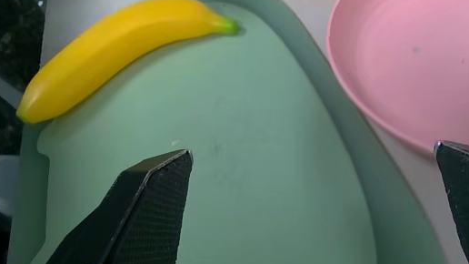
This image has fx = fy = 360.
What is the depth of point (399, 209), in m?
0.169
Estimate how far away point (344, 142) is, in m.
0.196
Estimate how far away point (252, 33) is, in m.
0.263
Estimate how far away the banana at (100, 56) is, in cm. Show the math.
True span ≈ 13.7 cm
Edge pixels: (25, 92), (207, 7)
Span in the image = √((207 - 25)² + (92 - 7)²) = 201 px
Depth = focal length · true span / span in the image = 360 · 13.7 / 201 = 24.5 cm
